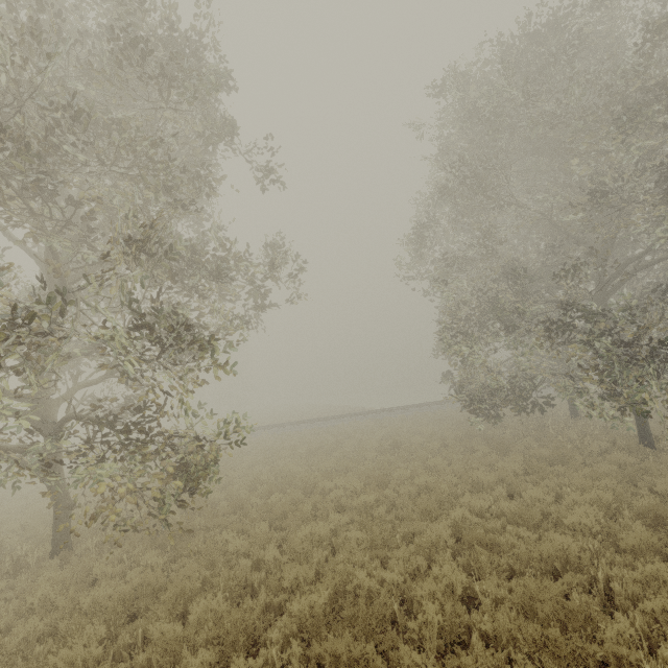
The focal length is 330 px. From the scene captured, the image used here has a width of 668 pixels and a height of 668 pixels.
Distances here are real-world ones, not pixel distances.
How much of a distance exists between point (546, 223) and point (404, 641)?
15.8 meters

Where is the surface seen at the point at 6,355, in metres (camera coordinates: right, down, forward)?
(-4.06, 0.27, 4.14)

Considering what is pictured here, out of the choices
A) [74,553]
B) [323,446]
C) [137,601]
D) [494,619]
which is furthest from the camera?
[323,446]

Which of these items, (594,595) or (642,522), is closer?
(594,595)

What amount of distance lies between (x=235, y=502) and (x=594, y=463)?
1187 centimetres

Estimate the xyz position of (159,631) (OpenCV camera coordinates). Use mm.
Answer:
(-2752, 4691, 5258)

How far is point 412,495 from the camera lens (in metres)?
9.98

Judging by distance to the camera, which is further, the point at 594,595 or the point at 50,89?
the point at 50,89

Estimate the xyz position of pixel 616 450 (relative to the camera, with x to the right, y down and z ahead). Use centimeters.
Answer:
(893, 368, 1056)

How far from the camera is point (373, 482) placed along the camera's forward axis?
34.8ft

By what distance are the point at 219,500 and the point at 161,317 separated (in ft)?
29.0

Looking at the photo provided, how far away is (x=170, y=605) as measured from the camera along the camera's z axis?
5762 mm

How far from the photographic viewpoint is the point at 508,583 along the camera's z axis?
561 centimetres

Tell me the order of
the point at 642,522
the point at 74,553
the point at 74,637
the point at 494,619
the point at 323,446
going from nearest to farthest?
the point at 494,619 < the point at 74,637 < the point at 642,522 < the point at 74,553 < the point at 323,446

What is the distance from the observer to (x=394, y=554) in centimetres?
661

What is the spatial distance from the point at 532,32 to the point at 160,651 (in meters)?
18.4

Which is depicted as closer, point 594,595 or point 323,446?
point 594,595

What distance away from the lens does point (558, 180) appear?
48.9ft

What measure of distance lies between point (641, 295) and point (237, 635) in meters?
15.5

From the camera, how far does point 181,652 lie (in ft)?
17.0

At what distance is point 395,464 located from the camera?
13.5m

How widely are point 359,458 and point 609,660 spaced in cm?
1175

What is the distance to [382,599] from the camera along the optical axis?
17.8 feet
